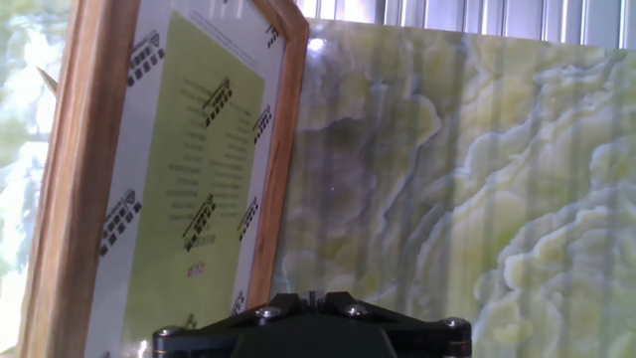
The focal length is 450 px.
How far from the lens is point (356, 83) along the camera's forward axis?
1.415ft

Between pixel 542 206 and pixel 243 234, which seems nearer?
pixel 243 234

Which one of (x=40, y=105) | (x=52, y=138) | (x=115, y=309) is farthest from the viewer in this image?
(x=40, y=105)

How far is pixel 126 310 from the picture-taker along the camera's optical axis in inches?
9.02

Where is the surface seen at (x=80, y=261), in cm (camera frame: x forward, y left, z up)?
(18.6, 9.9, -3.5)

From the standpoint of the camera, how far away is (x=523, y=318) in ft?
1.397

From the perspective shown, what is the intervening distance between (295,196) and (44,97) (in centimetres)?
25.3

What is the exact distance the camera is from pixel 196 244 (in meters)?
0.291

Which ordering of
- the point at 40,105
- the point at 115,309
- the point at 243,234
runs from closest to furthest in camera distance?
1. the point at 115,309
2. the point at 243,234
3. the point at 40,105

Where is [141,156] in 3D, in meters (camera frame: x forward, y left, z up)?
(0.223, 0.089, 0.009)

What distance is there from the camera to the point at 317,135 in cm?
42.9

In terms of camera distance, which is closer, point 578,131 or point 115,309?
point 115,309

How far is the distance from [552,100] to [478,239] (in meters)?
0.151

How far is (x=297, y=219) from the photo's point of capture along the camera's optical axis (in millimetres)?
425

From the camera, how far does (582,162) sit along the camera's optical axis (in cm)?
43.3

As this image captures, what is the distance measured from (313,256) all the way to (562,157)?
25.7 centimetres

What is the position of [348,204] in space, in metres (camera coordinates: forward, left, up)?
(0.426, -0.026, -0.028)

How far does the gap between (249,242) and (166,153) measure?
0.514 ft

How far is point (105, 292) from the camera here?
0.212 meters

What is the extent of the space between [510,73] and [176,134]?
330mm

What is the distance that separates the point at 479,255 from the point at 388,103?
168 mm

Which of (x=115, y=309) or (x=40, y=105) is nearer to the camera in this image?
(x=115, y=309)

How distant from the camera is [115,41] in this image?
18.7 centimetres
